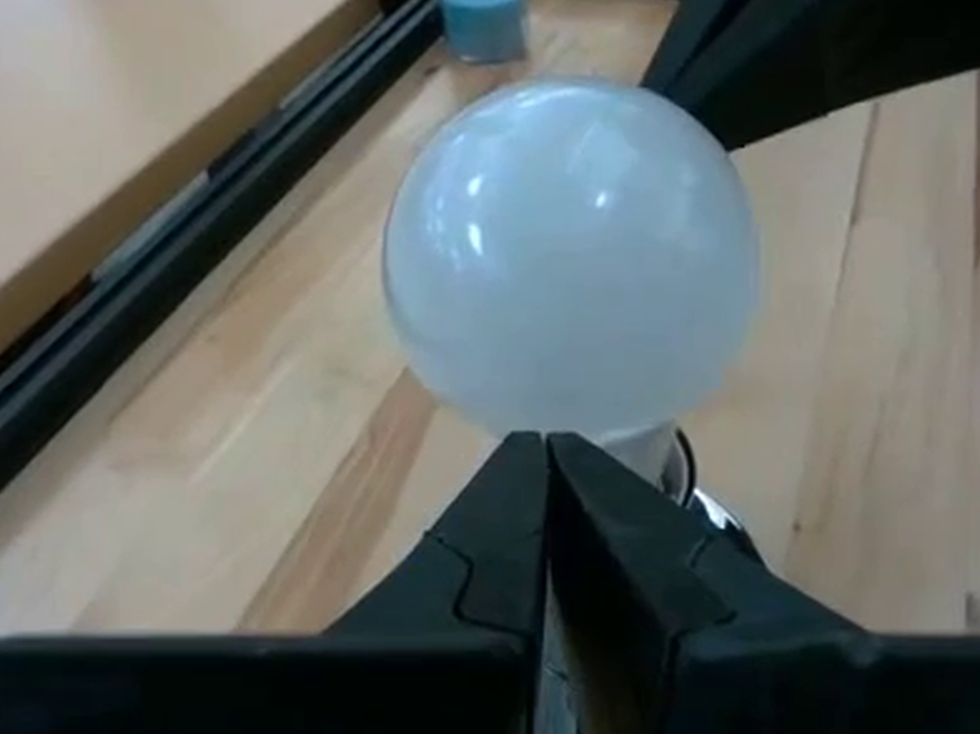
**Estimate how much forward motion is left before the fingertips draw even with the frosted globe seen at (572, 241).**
1.2 centimeters

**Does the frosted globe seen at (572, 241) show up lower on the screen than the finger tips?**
no

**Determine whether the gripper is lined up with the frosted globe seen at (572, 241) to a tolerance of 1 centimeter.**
no

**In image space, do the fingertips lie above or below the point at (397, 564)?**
above

